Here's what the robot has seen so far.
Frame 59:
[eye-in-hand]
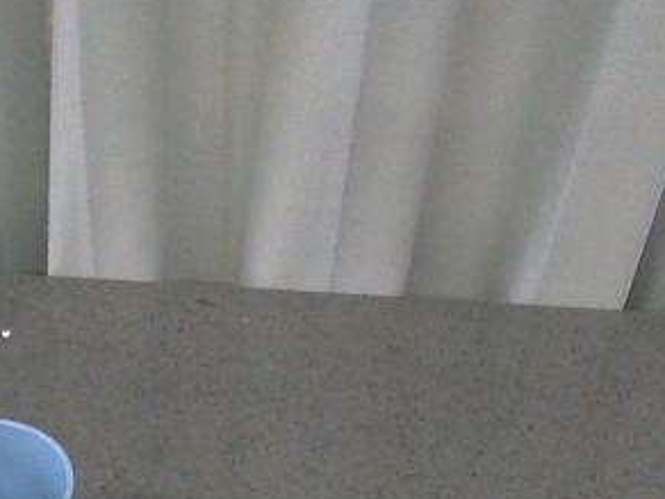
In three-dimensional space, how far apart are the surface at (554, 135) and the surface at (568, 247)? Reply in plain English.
Around 0.083 metres, point to point.
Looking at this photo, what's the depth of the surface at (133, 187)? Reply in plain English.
Looks like 0.627 metres.
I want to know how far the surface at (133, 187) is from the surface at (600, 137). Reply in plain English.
roughly 0.312 metres
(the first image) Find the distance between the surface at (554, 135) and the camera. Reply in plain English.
It's about 0.649 metres away.
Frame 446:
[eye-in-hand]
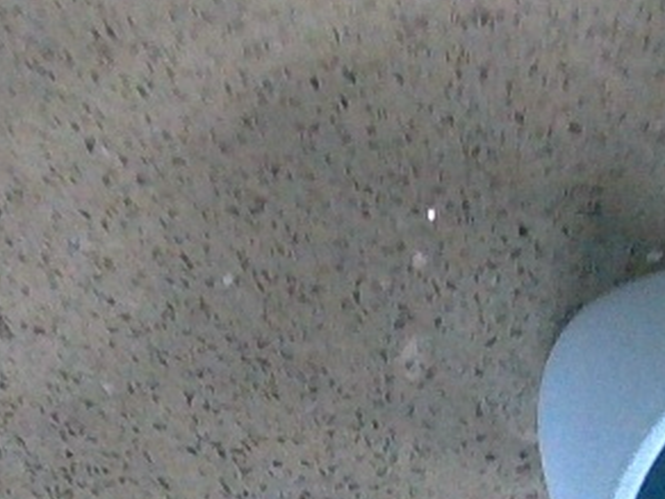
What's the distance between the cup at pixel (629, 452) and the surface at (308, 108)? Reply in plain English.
Around 0.132 metres.
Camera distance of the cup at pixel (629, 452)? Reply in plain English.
The camera is 0.125 metres from the cup at pixel (629, 452).
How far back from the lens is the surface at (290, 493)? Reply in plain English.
The depth is 0.235 metres.
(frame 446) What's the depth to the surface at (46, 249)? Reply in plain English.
It's 0.233 metres away.
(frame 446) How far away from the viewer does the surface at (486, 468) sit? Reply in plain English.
Estimated at 0.235 metres.
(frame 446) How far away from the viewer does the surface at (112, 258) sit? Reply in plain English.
Somewhere near 0.233 metres.
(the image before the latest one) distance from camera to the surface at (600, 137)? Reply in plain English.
0.633 metres or so.
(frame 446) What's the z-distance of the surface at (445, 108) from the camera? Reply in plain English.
The camera is 0.232 metres from the surface at (445, 108).
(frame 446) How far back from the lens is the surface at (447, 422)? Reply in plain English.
The depth is 0.234 metres.
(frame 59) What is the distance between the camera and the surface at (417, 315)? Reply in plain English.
Roughly 0.678 metres.
